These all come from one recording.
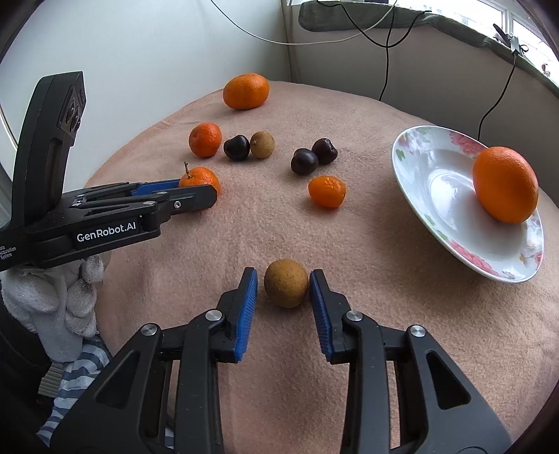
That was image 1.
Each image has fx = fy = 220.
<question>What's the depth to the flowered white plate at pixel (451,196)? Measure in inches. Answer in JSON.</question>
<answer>{"value_in": 5.9}</answer>
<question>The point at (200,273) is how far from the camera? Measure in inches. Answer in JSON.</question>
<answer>{"value_in": 5.4}</answer>
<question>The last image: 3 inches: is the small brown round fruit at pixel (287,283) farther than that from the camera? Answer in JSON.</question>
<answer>{"value": true}</answer>
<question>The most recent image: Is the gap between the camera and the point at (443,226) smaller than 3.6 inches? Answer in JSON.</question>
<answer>{"value": false}</answer>
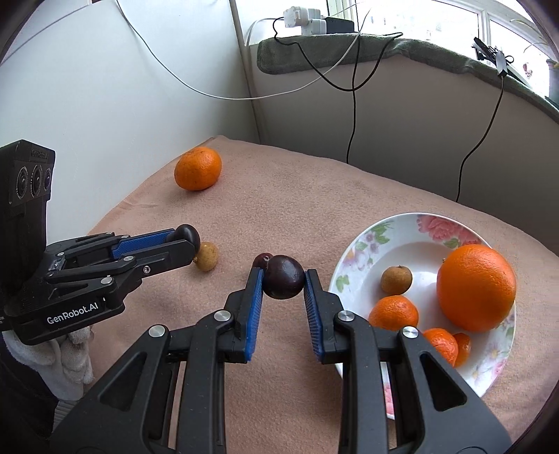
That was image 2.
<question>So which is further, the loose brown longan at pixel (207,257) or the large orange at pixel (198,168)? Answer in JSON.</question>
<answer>{"value": "large orange"}</answer>
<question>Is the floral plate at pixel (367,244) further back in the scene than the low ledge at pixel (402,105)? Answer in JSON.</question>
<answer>{"value": false}</answer>
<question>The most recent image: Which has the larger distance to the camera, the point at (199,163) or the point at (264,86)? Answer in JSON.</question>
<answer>{"value": "point at (264,86)"}</answer>
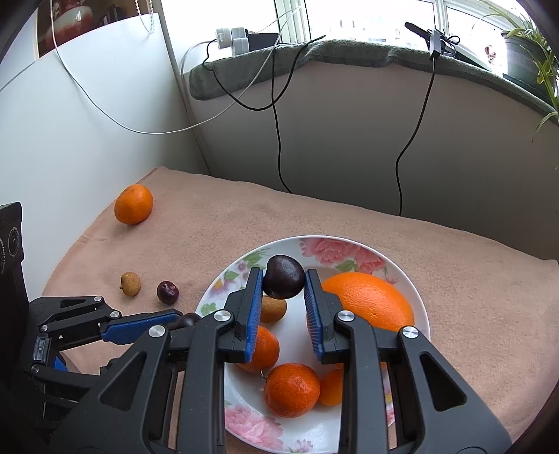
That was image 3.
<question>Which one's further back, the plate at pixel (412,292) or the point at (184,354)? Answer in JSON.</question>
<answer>{"value": "plate at pixel (412,292)"}</answer>
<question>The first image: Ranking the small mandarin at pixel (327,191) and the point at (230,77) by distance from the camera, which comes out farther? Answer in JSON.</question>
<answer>{"value": "point at (230,77)"}</answer>
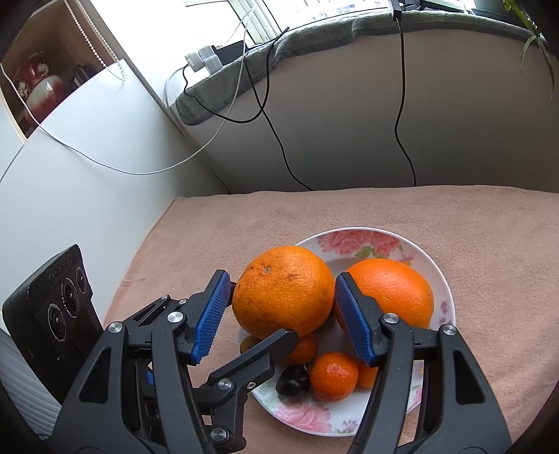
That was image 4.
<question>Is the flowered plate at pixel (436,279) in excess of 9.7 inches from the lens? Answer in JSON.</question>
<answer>{"value": false}</answer>
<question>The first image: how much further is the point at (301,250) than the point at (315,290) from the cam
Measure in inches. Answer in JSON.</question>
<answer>{"value_in": 1.7}</answer>
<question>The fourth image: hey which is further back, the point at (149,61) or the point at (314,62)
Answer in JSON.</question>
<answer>{"value": "point at (149,61)"}</answer>
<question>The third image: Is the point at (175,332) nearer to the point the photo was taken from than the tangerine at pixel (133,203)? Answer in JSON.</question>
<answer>{"value": true}</answer>
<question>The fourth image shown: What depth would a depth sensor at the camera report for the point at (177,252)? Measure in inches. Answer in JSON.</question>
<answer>{"value_in": 13.8}</answer>
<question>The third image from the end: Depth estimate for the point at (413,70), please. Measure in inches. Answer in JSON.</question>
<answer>{"value_in": 9.1}</answer>
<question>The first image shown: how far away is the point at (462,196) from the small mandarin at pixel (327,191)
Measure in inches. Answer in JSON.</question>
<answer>{"value_in": 5.3}</answer>
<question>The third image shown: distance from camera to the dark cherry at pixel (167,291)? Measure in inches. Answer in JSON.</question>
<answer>{"value_in": 7.5}</answer>
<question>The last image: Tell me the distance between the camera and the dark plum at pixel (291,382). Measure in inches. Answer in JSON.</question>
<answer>{"value_in": 4.8}</answer>
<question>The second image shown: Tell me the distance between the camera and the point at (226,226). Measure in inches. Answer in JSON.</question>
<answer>{"value_in": 9.7}</answer>
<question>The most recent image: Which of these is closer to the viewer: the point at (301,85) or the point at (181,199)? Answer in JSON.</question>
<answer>{"value": "point at (301,85)"}</answer>
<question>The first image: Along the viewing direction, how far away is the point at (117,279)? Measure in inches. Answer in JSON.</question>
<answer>{"value_in": 5.4}</answer>
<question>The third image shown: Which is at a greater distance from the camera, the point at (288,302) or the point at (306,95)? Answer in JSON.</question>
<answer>{"value": "point at (306,95)"}</answer>
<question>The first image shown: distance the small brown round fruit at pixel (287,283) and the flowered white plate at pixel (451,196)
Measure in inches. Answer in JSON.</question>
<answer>{"value_in": 6.5}</answer>
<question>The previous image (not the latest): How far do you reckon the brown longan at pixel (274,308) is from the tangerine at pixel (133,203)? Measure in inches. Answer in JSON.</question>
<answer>{"value_in": 10.8}</answer>
